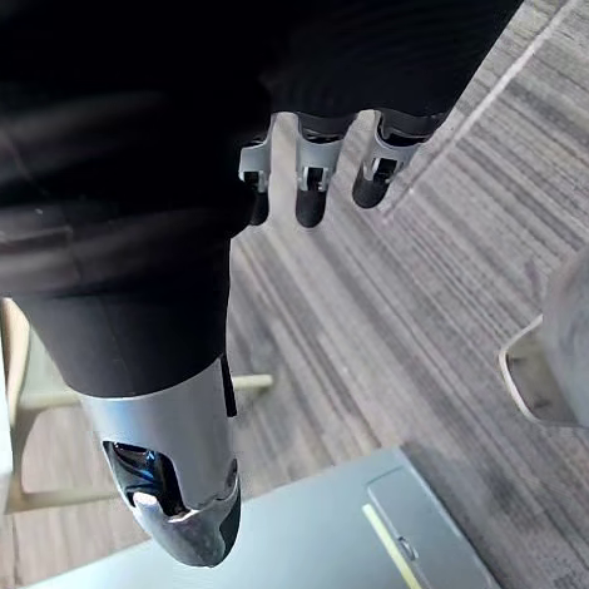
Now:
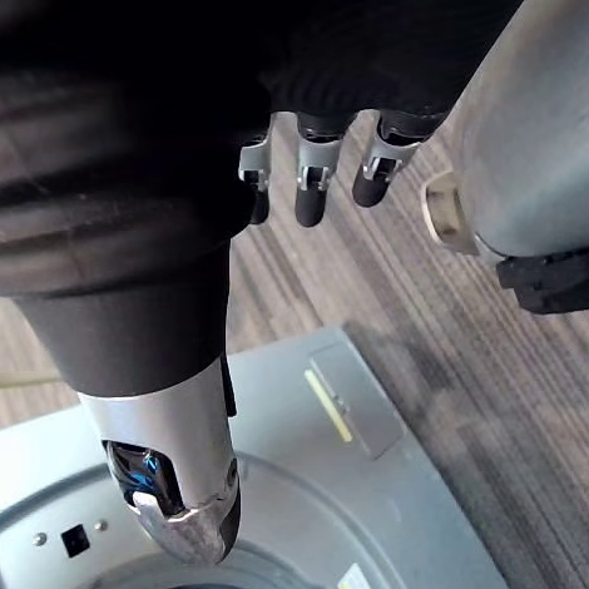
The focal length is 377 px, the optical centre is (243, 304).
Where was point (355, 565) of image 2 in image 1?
out of view
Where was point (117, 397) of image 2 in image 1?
on the gripper
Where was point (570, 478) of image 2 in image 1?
out of view
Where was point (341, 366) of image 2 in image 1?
[406, 495]
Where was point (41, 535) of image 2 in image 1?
out of view
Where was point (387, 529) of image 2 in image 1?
out of view
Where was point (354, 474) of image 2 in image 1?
out of view
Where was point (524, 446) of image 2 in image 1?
out of view
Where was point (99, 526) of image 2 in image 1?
out of view
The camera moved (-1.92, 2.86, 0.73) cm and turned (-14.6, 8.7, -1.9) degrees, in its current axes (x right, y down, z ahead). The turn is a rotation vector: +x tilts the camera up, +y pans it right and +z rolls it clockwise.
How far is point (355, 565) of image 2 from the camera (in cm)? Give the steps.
In image 1: out of view, so can't triangulate
Depth by eye ≈ 37.0 cm
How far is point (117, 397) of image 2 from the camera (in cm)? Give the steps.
In image 1: it moves with the camera, so can't triangulate
Depth by eye ≈ 6.6 cm
